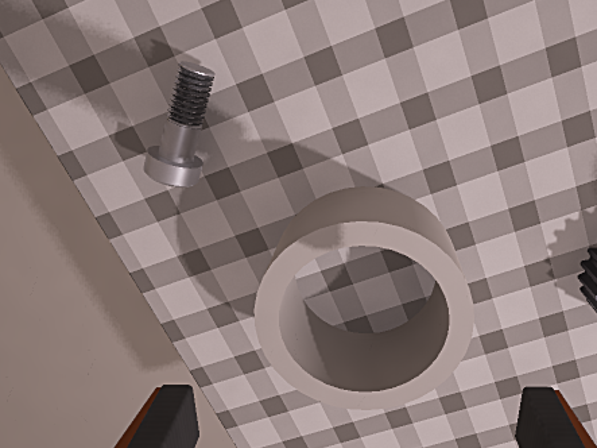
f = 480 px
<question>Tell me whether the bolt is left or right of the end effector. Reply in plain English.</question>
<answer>Left.</answer>
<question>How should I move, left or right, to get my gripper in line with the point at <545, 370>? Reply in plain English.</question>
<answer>Right!</answer>
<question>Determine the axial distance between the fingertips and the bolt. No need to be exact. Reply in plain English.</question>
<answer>About 4 inches along the axis.</answer>
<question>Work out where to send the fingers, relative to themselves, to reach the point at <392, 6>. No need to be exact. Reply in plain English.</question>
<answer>1 inch to the right, 5 inches up and 5 inches forward in the hand's frame.</answer>
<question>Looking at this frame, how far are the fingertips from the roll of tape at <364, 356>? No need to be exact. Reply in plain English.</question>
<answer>approx 4 inches</answer>
